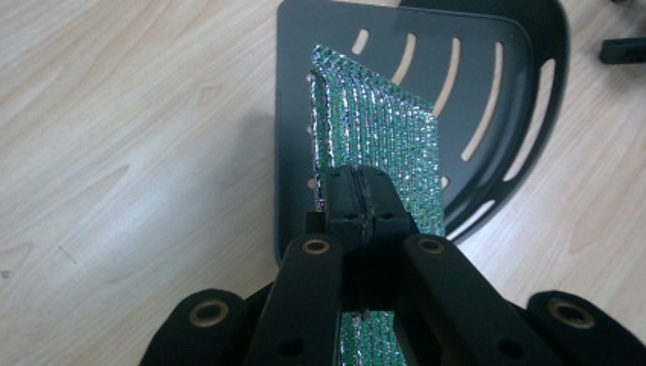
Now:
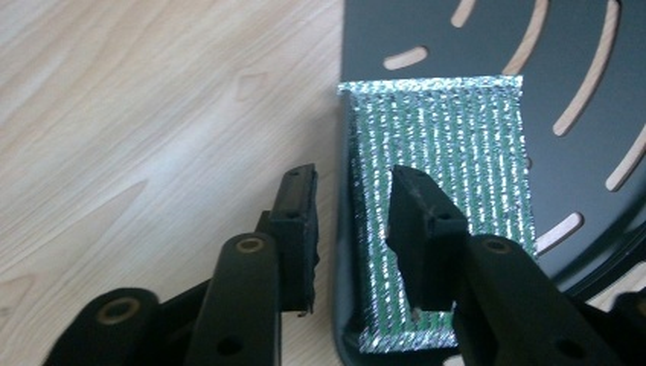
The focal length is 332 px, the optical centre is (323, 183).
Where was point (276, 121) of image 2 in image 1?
[229, 119]
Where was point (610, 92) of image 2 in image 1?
[459, 96]
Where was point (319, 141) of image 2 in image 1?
[262, 133]
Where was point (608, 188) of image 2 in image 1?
[464, 159]
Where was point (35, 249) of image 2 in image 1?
[33, 222]
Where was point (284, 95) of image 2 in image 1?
[234, 101]
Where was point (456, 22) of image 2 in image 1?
[356, 50]
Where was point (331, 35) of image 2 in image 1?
[268, 59]
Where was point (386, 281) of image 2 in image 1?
hidden
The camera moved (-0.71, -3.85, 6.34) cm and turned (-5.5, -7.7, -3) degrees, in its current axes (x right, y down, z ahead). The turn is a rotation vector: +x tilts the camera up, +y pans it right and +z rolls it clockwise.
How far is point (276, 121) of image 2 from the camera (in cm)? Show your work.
In image 1: (229, 119)
Lens distortion: small
With the camera's turn undone = (229, 119) rotated by (5.5, 7.7, 3) degrees = (278, 84)
Parallax in y = 84 - 121 = -37 px
Pixels from centre = 84 - 183 = -99 px
Depth = (focal length × move down - pixels from centre × move ahead) / parallax = (332 × (-3.85) - (-99) × 6.34) / (-37) = (-1278.2 - (-627.66)) / (-37) = -650.54 / (-37) = 17.6 cm
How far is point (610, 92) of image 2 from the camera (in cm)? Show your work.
In image 1: (459, 96)
Lens distortion: small
With the camera's turn undone = (459, 96) rotated by (5.5, 7.7, 3) degrees = (526, 63)
Parallax in x = 526 - 610 = -84 px
Pixels from centre = 526 - 323 = 203 px
Depth = (focal length × move right - pixels from centre × move ahead) / parallax = (332 × (-0.71) - 203 × 6.34) / (-84) = (-235.72 - 1287.02) / (-84) = -1522.74 / (-84) = 18.1 cm
